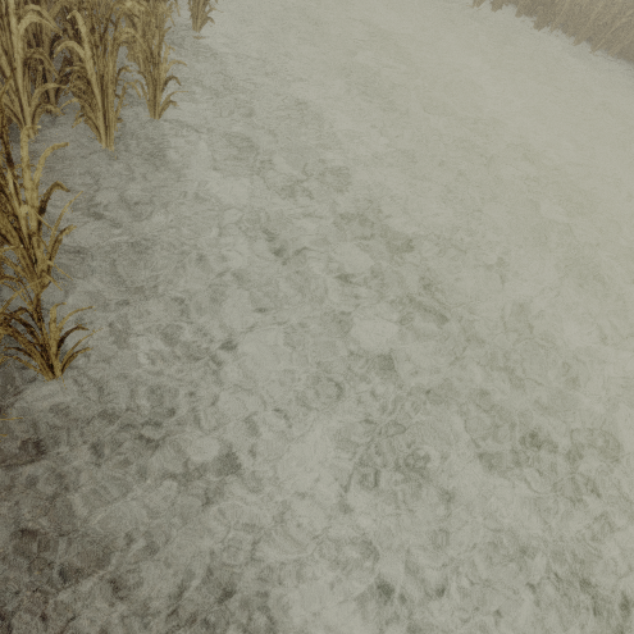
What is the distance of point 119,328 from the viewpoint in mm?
4062

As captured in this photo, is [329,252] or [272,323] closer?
[272,323]

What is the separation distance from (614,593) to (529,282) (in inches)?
170

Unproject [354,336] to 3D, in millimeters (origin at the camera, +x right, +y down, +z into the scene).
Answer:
(438, 244, 5046)

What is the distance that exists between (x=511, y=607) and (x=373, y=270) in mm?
4029

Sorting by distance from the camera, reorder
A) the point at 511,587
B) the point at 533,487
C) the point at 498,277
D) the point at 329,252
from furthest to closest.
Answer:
the point at 498,277, the point at 329,252, the point at 533,487, the point at 511,587

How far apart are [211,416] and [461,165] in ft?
23.3

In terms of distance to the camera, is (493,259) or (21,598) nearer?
(21,598)

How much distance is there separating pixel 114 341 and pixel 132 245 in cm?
129

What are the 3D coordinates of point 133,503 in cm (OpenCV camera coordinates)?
(-153, 155, 327)

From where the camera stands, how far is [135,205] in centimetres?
501

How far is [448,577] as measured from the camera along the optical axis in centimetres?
382

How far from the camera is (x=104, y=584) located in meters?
2.92

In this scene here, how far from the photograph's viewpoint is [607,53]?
1488 cm

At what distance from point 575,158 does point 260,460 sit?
10.8 meters

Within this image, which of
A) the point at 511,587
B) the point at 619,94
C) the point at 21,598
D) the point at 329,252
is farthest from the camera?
the point at 619,94

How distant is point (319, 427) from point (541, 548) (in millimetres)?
2619

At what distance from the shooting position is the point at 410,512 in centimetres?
404

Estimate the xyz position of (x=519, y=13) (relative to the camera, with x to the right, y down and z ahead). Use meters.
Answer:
(6.51, -9.82, 14.00)

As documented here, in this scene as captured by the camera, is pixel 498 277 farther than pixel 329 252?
Yes

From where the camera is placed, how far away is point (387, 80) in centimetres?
943

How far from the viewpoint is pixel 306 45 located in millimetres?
9039

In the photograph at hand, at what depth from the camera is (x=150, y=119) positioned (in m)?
5.90
